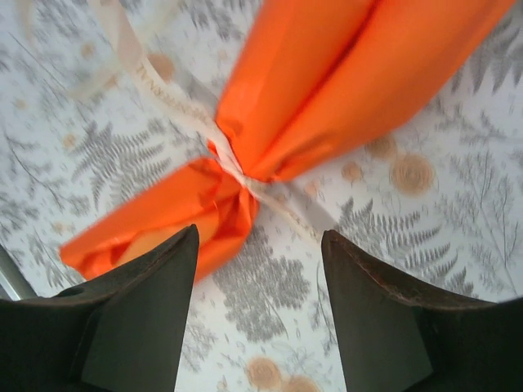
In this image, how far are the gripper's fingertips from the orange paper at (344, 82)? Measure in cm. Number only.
15.1
